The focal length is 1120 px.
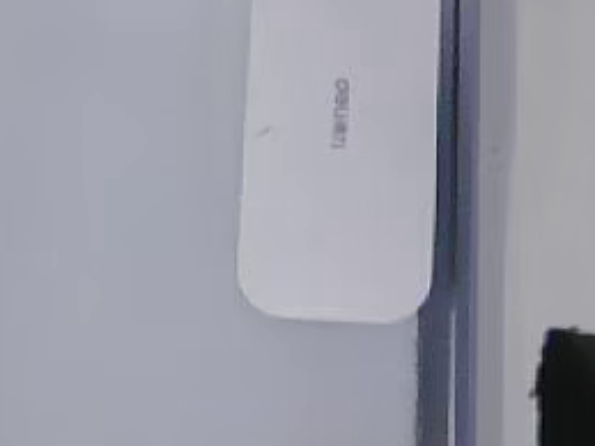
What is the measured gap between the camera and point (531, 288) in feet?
1.267

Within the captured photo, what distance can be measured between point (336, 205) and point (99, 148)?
9.0cm

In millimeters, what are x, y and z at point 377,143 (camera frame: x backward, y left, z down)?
(-356, -25, -25)

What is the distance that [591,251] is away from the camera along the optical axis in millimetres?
387

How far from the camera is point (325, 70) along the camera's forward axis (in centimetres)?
35.9

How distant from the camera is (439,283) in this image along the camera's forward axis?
37.9 centimetres

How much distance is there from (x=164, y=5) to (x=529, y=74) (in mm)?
130

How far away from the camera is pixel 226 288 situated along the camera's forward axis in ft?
1.252

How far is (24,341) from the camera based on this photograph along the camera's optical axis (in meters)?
0.382

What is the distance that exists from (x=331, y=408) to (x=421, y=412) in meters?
0.029

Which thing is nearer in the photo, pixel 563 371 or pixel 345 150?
pixel 563 371

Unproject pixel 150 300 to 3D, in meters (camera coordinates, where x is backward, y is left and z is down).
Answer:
(-0.382, 0.050, 0.026)

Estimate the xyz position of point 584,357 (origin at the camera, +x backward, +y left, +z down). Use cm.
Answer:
(-11.1, -2.8, 1.3)

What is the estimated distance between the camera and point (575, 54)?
395mm

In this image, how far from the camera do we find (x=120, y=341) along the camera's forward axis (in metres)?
0.381

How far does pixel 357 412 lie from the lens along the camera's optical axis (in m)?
0.375

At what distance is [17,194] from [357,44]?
0.129 meters

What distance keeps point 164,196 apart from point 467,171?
0.104 metres

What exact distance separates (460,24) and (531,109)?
39 millimetres
